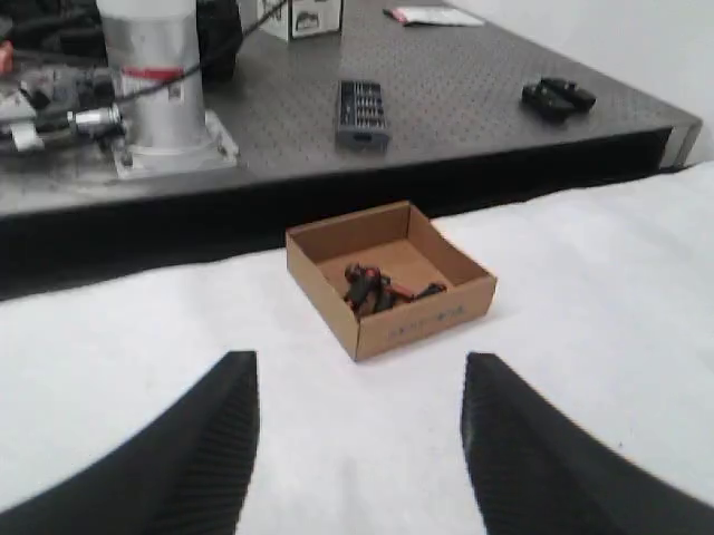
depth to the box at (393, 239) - 62.2 cm
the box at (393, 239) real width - 15.9 cm
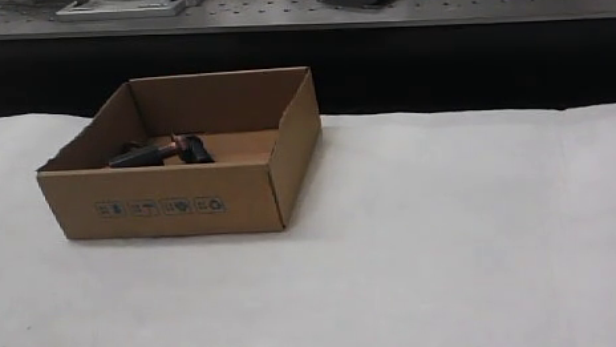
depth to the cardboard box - 51.6 cm
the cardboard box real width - 17.2 cm
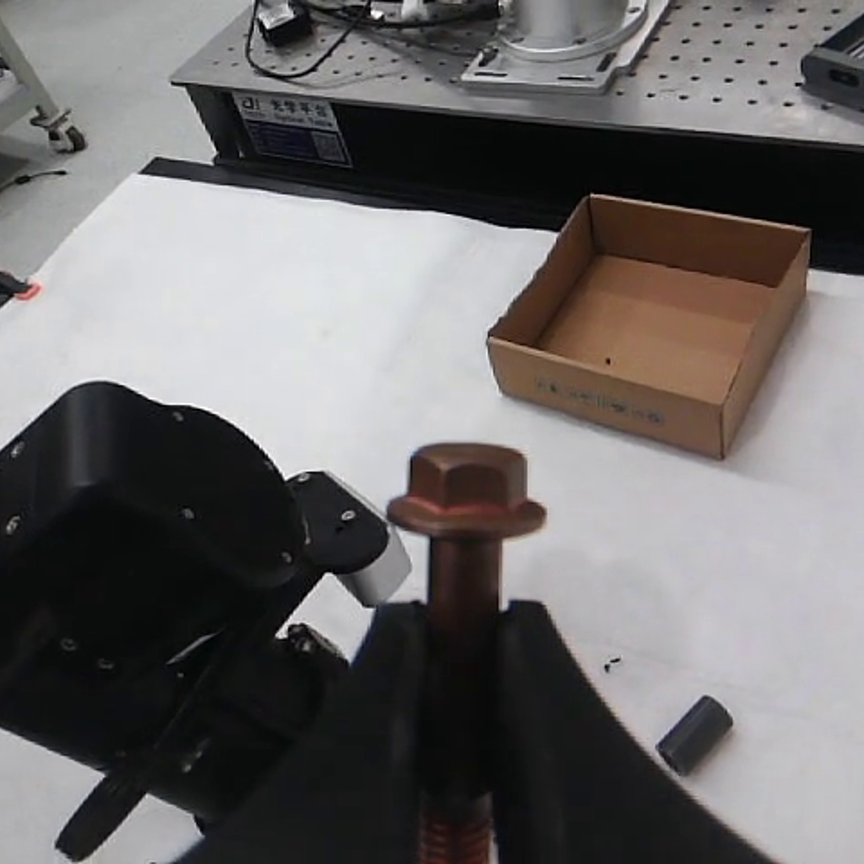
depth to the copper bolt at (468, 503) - 10.5 cm
